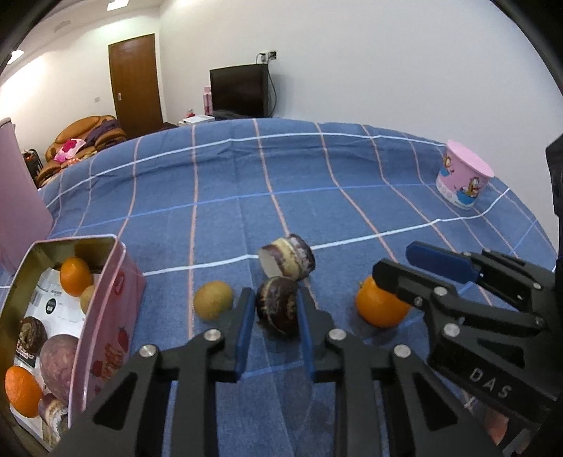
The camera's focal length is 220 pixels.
camera-to-spot at pixel 159,100 distance: 302.3 centimeters.
point-to-point distance the spot at pixel 428,238–the spot at pixel 171,220: 28.5 centimeters.
the spot at pixel 226,399 range from camera: 9.8 centimeters.
the spot at pixel 422,121 z-depth: 70.4 centimeters.
viewer distance to the spot at pixel 236,416: 9.1 centimeters.
the spot at pixel 133,363 vs the spot at pixel 171,220 nearer: The spot at pixel 133,363.
the spot at pixel 428,238 observed depth: 19.7 centimeters.
